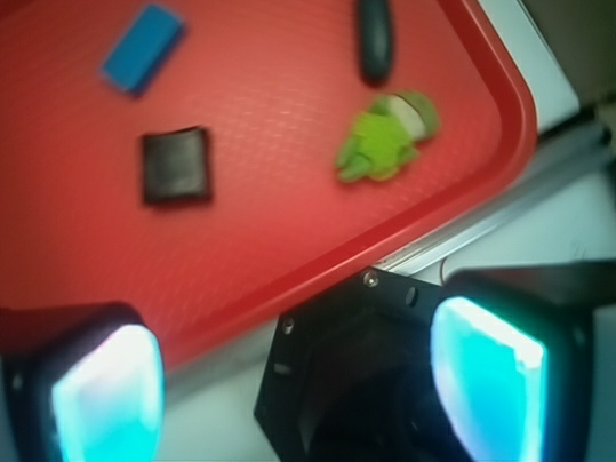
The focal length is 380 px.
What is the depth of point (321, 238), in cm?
25.4
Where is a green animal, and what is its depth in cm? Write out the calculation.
Position in the image: (400, 119)
Opposite edges: (342, 181), (426, 97)
Apparent size = sqrt((426 - 342)^2 + (181 - 97)^2) = 119 px
Actual size: about 7.4 cm
Distance = focal length * actual size / apparent size = 380 * 7.4 / 119 = 23.6 cm
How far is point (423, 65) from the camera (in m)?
0.264
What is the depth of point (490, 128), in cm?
26.1
